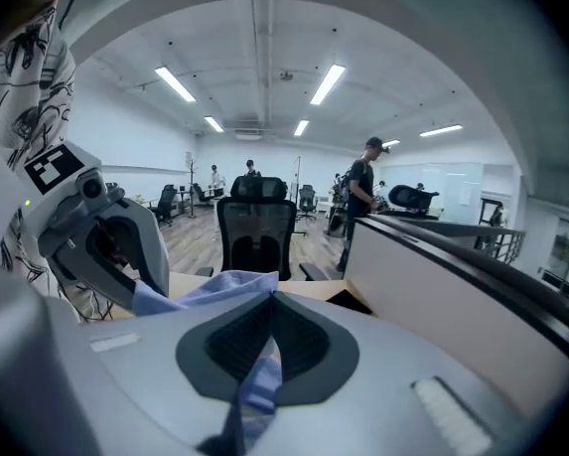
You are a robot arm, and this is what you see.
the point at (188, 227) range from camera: 3.3 metres.
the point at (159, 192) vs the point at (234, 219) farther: The point at (159, 192).
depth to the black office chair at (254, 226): 1.0 metres.
